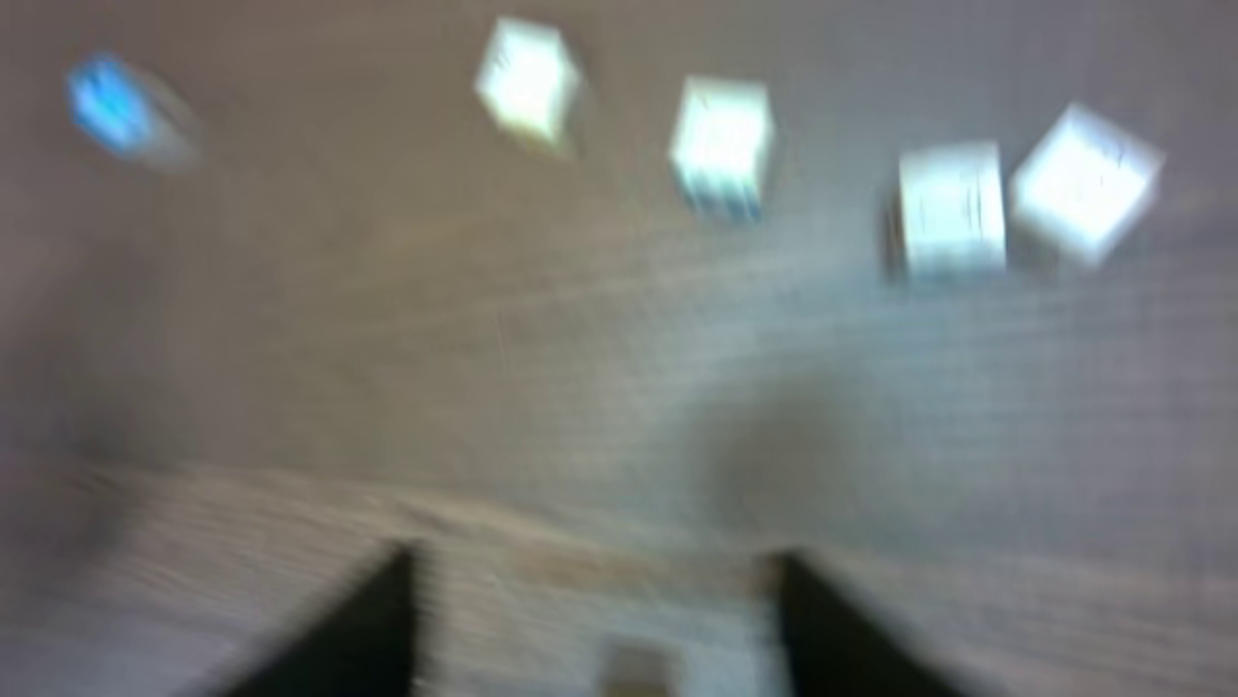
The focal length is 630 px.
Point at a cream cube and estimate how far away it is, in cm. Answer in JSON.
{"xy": [1086, 181], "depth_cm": 18.4}
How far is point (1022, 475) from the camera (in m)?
0.206
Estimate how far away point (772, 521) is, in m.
0.228
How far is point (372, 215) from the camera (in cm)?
28.0
